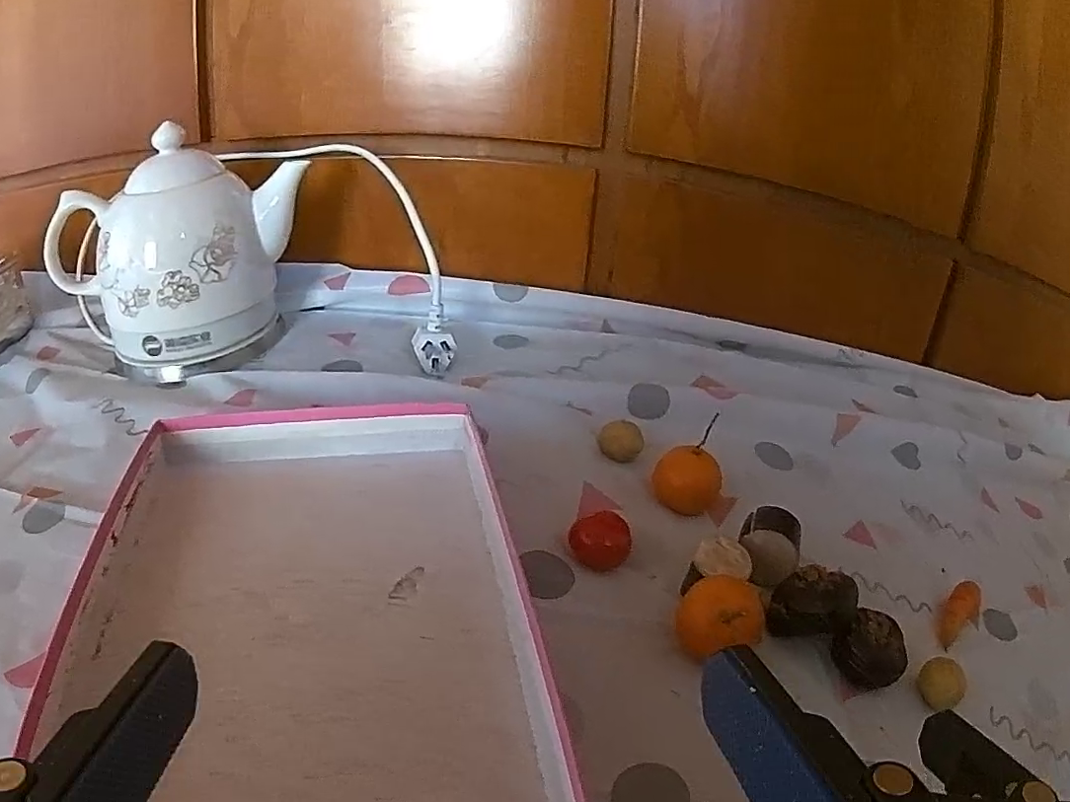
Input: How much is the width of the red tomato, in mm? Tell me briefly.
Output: Roughly 30 millimeters.
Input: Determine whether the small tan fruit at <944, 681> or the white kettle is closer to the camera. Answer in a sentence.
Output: The nearer one is the small tan fruit.
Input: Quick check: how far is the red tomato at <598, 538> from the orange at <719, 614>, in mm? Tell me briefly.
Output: Somewhere around 71 millimeters.
